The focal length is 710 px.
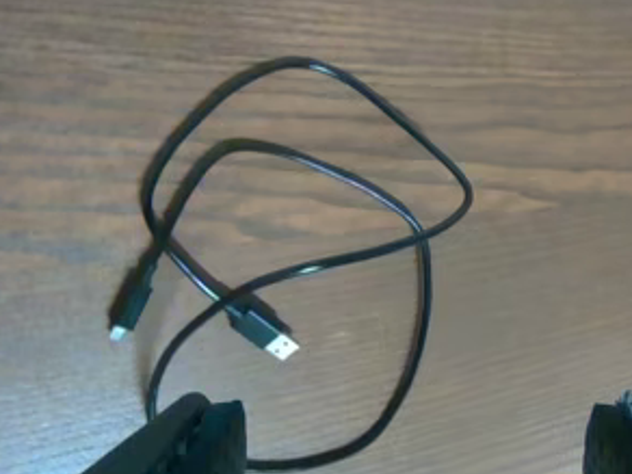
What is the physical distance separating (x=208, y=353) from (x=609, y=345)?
0.262 m

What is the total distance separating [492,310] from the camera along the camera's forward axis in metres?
0.412

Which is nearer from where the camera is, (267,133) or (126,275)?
(126,275)

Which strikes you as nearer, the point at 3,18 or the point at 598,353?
the point at 3,18

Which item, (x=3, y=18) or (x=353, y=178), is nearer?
(x=3, y=18)

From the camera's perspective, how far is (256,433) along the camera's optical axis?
355 millimetres

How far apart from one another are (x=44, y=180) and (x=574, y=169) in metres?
0.310

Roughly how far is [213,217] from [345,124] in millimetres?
87

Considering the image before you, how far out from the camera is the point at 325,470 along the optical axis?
1.205 ft

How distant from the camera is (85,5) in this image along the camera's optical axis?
0.332 m

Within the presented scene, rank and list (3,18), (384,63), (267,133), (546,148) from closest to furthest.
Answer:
(3,18), (267,133), (384,63), (546,148)

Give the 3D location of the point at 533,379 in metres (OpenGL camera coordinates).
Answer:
(0.133, -0.087, -0.421)

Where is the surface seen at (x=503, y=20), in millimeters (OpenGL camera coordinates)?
(118, 137, -425)

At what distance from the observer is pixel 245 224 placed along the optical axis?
1.168 feet

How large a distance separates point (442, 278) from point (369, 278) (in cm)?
4.7

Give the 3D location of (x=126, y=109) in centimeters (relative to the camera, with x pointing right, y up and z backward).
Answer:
(-8.6, 6.0, -33.7)

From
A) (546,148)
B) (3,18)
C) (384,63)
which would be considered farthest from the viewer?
(546,148)

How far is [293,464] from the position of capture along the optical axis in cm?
36.0

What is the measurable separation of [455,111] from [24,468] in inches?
10.96

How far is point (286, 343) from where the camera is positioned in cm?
35.9

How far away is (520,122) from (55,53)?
26.3 centimetres

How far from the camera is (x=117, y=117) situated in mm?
335

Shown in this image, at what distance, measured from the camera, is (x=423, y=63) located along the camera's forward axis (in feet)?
1.314
